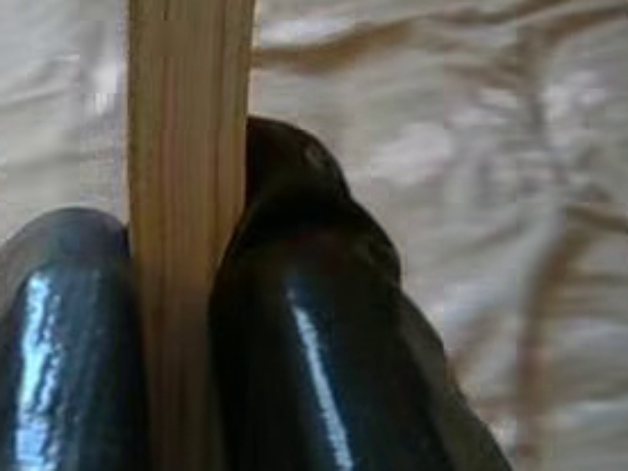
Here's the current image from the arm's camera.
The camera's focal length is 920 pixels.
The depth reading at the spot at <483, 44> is 677 mm.
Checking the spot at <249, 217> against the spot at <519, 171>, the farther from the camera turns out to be the spot at <519, 171>.
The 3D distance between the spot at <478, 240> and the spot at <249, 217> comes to 479 mm.
